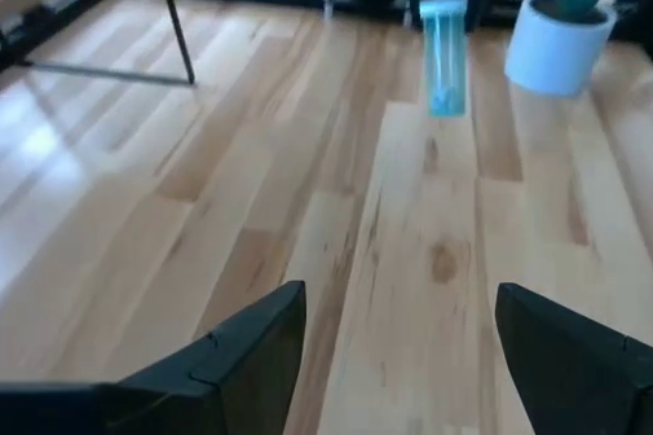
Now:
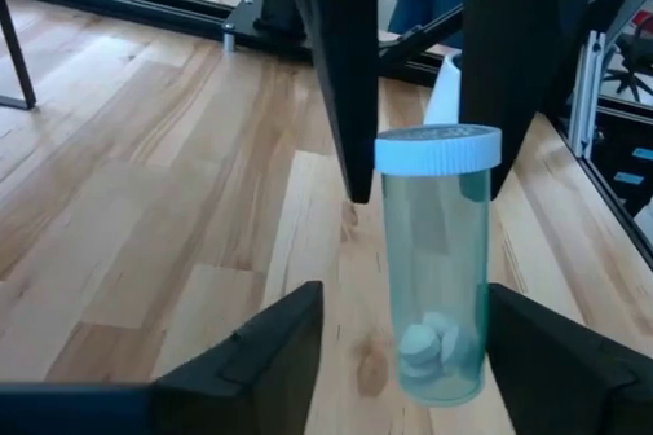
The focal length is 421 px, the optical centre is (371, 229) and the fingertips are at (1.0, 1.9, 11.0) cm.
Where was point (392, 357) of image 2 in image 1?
[460, 256]
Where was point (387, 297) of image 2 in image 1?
[460, 212]
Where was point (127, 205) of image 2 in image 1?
[263, 151]
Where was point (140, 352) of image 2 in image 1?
[280, 251]
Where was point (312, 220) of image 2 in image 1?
[400, 156]
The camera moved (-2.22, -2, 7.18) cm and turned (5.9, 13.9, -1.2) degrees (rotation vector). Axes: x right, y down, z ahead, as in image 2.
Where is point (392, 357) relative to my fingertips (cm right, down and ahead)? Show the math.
Match in image 1: (460, 256)
Lens distortion: small
Corrected for the turn = (460, 256) rotated by (-5.9, -13.9, 1.2) degrees = (356, 300)
Shift in y = 300 - 357 = -57 px
Pixels from centre = 300 - 229 = 71 px
Depth = (focal length * move down - pixels from centre * move ahead) / shift = (421 * (-2) - 71 * 7.18) / (-57) = (-842 - 509.78) / (-57) = -1351.78 / (-57) = 23.7 cm
Right of the camera = (x - centre x) * depth / focal length = (392 - 371) * 23.7 / 421 = 1.2 cm
Down from the camera = (y - centre y) * depth / focal length = (357 - 229) * 23.7 / 421 = 7.2 cm
Offset = (right, down, depth) - fingertips = (1.2, 7.2, 23.7) - (1.0, 1.9, 11.0) = (0.2, 5.3, 12.7) cm
Between the fingers? no
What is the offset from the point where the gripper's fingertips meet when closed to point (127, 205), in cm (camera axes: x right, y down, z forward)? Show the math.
Match in image 1: (263, 151)
Lens distortion: small, but the shift is too small to rely on once the turn is undone
Depth ~ 27.7 cm
Right of the camera ~ -16.3 cm
Down from the camera ~ -1.6 cm
Offset = (right, down, depth) - fingertips = (-16.3, -1.6, 27.7) - (1.0, 1.9, 11.0) = (-17.3, -3.5, 16.7) cm
Between the fingers? no
